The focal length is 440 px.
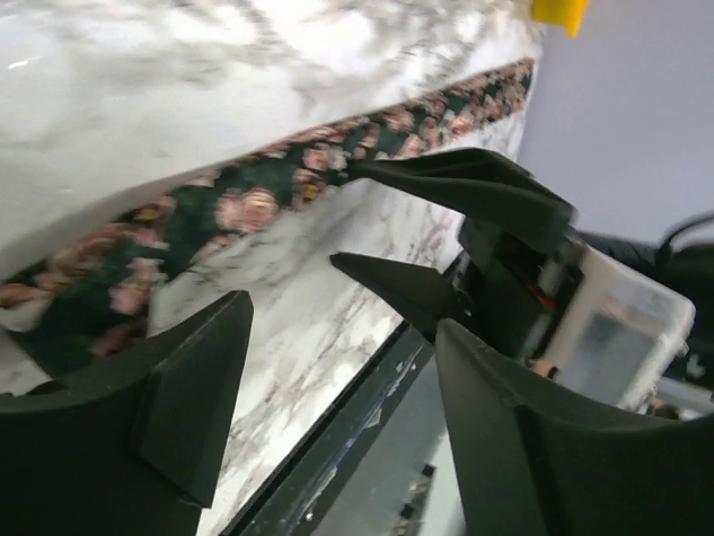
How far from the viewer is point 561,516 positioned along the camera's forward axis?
63mm

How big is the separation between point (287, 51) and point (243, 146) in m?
0.049

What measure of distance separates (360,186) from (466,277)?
94mm

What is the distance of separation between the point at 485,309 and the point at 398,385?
13.08 inches

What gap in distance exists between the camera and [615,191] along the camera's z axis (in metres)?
0.805

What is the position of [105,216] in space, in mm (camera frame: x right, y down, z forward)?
(-84, -17, 148)

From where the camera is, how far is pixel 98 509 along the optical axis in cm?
6.8

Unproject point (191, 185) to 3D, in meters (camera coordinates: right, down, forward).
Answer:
(-0.060, -0.030, 0.161)

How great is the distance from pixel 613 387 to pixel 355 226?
7.96 inches

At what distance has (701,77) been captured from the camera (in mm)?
684

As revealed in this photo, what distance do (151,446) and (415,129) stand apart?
11.40 inches

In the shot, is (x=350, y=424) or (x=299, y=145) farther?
(x=350, y=424)

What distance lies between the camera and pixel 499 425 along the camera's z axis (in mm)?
89

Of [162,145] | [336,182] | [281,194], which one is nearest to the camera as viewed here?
[162,145]

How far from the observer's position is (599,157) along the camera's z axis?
795 mm

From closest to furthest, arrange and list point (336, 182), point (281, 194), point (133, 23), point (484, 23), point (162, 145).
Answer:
point (133, 23)
point (162, 145)
point (281, 194)
point (336, 182)
point (484, 23)

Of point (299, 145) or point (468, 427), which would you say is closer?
point (468, 427)

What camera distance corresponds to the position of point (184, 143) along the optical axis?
16.8 cm

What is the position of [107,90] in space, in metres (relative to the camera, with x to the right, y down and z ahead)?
(-0.077, -0.055, 0.137)

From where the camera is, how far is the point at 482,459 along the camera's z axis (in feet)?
0.326

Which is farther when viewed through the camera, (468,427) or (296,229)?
(296,229)

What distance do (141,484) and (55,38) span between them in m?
0.118

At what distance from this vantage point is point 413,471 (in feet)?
2.806
